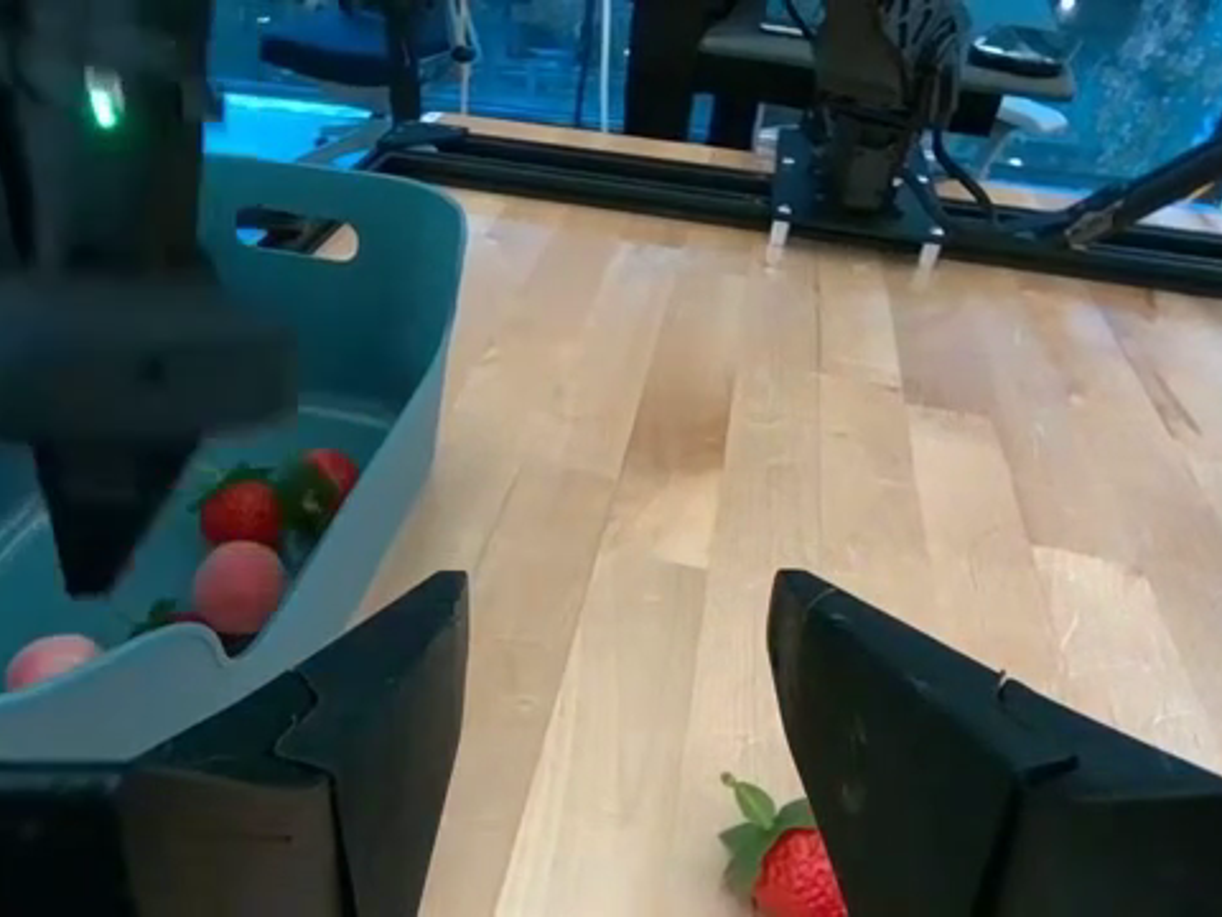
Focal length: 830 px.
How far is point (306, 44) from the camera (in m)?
2.342
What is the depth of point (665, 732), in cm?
28.8
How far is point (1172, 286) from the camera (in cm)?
57.4
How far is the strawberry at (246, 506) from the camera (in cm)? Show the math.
Real span: about 3.4 cm
Endpoints: (194, 506), (278, 506)
Apparent span = 278 - 194 = 84 px
Depth = focal length * real span / apparent span = 830 * 3.4 / 84 = 33.6 cm
